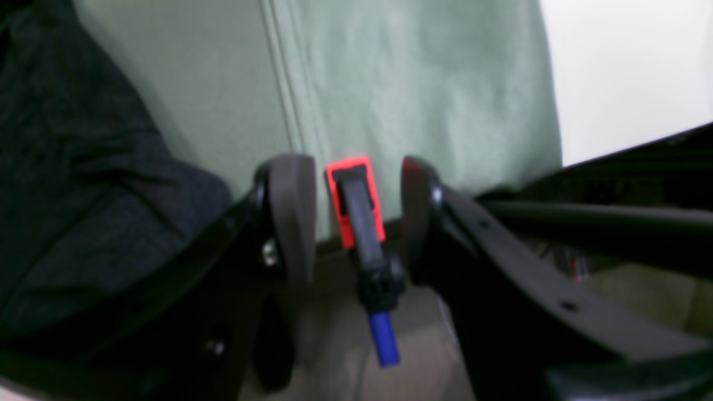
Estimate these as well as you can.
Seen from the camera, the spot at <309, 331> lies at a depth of 37.9 in.
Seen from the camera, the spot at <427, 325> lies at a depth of 38.7 in.
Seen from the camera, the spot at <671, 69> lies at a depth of 8.4 in.
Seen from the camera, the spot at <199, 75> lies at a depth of 7.4 in.
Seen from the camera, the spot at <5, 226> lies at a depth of 7.2 in.
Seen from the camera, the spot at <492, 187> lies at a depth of 8.1 in.
